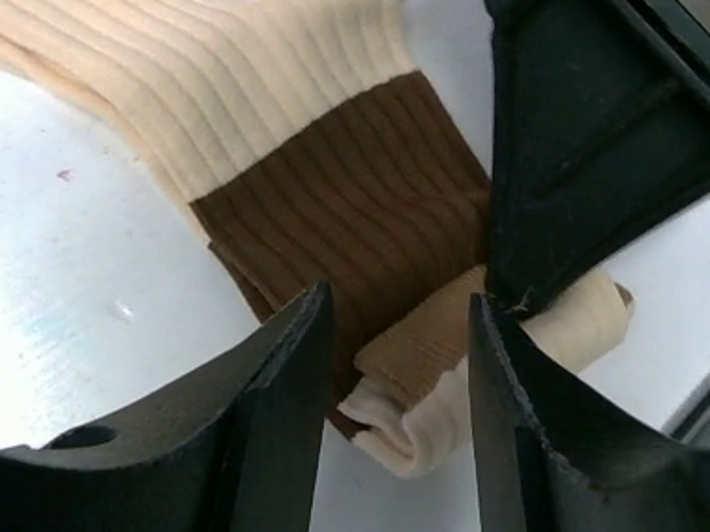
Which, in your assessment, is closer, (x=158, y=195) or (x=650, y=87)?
(x=650, y=87)

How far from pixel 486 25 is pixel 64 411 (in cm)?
16.4

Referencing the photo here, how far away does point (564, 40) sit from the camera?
157mm

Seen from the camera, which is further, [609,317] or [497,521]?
[609,317]

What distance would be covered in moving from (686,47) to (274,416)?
0.348 feet

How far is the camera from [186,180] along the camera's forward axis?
0.636ft

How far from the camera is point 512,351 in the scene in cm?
10.7

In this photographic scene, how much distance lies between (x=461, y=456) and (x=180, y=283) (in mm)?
87

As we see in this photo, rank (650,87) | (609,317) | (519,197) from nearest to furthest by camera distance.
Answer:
(650,87) < (519,197) < (609,317)

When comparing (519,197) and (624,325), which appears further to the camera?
(624,325)

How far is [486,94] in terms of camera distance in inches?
8.82

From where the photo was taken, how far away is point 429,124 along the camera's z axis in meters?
0.213

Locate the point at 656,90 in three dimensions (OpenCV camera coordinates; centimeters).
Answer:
(6.5, -3.8, 15.0)

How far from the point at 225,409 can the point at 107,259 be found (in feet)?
0.370

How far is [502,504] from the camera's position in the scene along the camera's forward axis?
0.273 ft

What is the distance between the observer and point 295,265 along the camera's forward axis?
0.626 feet

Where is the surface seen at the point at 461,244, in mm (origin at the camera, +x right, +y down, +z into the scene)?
(30, -6, 201)

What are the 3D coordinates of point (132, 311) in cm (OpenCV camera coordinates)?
(-5.5, 1.1, 18.8)

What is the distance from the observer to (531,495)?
0.208 feet

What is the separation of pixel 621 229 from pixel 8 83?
0.157 m

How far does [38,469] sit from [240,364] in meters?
0.060

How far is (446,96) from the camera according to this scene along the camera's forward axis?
0.221m

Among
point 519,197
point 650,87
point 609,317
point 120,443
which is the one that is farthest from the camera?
point 609,317
